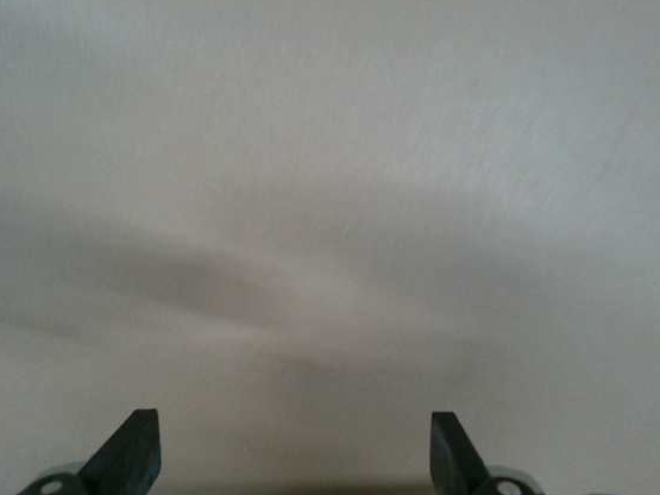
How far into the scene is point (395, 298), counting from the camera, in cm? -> Roughly 24.1 centimeters.
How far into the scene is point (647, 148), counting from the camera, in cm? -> Roughly 23.9 centimeters.
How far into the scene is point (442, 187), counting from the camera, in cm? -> Roughly 22.6 centimeters.
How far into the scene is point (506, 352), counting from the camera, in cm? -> Roughly 26.5 centimeters.
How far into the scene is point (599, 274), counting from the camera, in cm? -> Roughly 25.9 centimeters.
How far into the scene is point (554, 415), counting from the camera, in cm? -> Roughly 28.7 centimeters.
